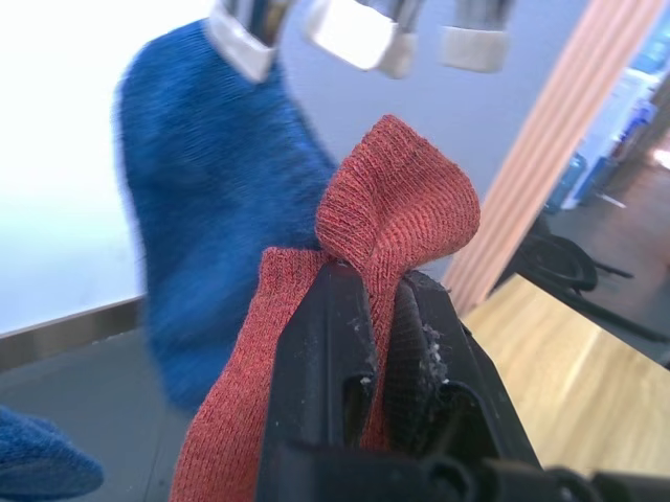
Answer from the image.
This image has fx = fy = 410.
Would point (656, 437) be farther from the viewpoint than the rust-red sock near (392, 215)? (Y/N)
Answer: Y
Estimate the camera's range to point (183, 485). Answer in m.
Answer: 0.081
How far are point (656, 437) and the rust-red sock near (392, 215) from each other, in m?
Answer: 0.333
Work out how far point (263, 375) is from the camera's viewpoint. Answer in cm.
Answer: 8.7
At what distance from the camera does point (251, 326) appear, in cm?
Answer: 9.6
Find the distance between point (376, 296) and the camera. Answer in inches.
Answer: 3.4
